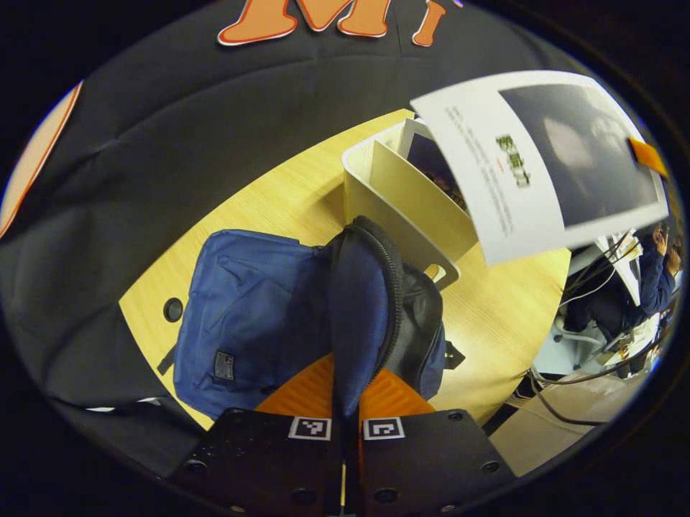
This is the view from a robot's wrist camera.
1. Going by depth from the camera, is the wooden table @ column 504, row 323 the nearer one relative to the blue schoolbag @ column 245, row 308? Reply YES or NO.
NO
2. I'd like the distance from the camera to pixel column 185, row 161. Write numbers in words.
twenty-eight centimetres
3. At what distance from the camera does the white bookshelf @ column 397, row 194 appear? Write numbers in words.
thirty-eight centimetres
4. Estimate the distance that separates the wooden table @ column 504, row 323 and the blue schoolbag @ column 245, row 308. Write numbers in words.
forty-seven centimetres
